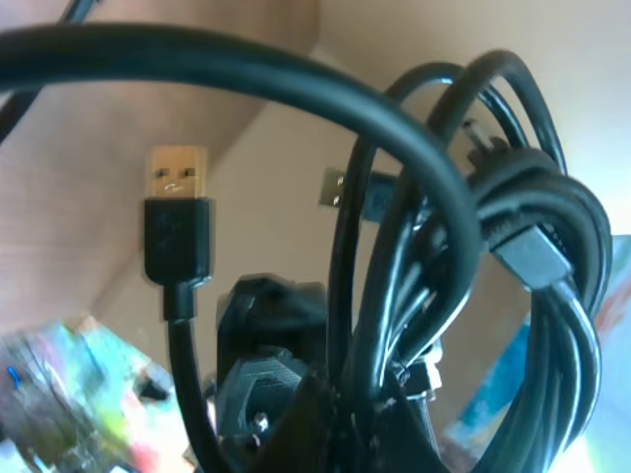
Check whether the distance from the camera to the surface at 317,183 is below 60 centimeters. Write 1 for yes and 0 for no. 0
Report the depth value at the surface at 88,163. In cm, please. roughly 56.5 centimeters
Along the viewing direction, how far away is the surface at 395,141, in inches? roughly 2.8 inches
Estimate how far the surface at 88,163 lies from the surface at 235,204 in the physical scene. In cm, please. roughly 41.1 centimeters
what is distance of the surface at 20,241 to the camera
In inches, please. roughly 22.0 inches
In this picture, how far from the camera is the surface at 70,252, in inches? roughly 27.1 inches
